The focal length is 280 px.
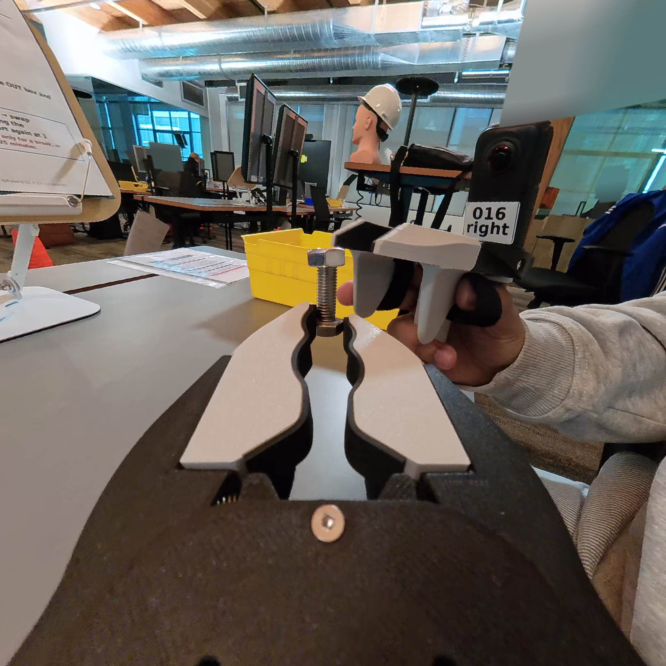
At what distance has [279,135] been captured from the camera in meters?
1.235

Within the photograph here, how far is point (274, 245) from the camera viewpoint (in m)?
0.422

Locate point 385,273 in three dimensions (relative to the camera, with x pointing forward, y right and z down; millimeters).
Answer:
(182, 34, -39)

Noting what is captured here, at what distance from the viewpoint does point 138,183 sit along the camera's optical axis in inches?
145.89

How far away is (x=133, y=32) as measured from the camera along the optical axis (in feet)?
15.329

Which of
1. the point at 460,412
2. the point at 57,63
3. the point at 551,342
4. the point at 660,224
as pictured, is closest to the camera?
the point at 460,412

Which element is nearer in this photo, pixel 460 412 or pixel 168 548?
pixel 168 548

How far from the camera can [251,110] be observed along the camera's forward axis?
3.125ft

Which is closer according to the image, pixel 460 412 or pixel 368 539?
pixel 368 539

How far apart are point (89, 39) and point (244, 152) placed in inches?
282.99

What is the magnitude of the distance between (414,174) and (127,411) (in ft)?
5.518

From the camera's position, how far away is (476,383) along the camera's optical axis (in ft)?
0.774

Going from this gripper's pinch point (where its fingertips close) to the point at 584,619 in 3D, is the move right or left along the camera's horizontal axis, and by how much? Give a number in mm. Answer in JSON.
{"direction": "right", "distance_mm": 40}

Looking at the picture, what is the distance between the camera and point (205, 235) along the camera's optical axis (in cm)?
471.3

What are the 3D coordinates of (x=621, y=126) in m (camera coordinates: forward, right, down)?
(4.407, 4.549, -3.258)

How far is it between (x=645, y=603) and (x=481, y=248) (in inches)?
7.71

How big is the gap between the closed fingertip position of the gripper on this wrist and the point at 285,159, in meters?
1.463

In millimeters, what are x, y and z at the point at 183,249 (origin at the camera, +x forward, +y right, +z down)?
(763, -408, -227)

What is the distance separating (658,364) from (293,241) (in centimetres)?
55.5

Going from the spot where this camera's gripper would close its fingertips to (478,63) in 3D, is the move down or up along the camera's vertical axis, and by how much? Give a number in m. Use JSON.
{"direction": "up", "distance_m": 3.743}

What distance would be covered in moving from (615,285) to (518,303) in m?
1.459

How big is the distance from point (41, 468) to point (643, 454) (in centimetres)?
50.5

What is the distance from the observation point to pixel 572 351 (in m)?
0.231

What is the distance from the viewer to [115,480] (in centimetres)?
6.0

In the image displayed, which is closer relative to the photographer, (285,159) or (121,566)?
(121,566)

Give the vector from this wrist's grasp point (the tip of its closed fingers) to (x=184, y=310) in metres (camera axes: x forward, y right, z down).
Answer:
(0.274, -0.221, -0.024)

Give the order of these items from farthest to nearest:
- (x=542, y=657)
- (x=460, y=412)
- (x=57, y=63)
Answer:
1. (x=57, y=63)
2. (x=460, y=412)
3. (x=542, y=657)
